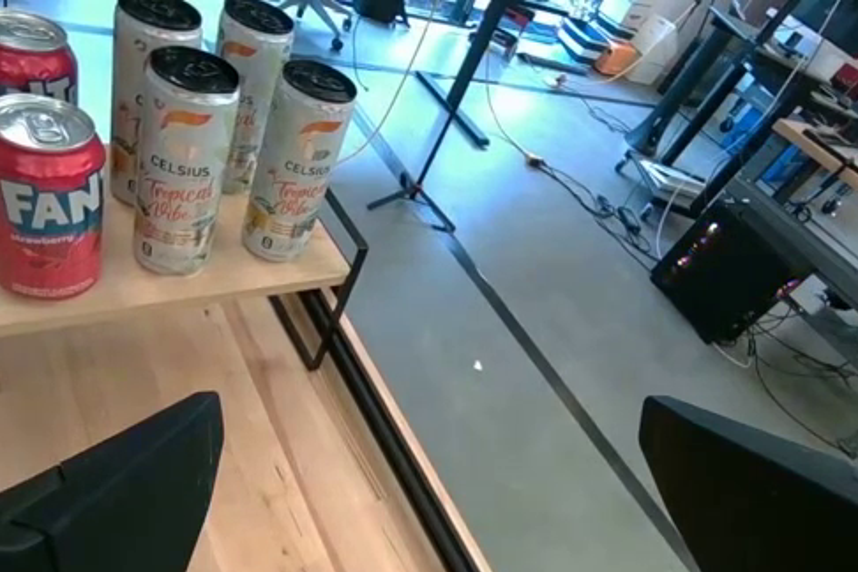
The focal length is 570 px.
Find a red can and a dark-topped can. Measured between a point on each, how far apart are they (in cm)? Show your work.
Red can: at (18, 55), depth ≈ 35.9 cm
Dark-topped can: at (313, 103), depth ≈ 38.8 cm
Offset across the image ≈ 18.5 cm
Depth offset = 38.8 - 35.9 = 2.9 cm
Distance = sqrt(offset across the image^2 + depth offset^2) = sqrt(18.5^2 + 2.9^2) = 18.7 cm
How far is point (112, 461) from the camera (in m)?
0.075
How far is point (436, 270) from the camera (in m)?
2.292
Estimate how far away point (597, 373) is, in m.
2.215
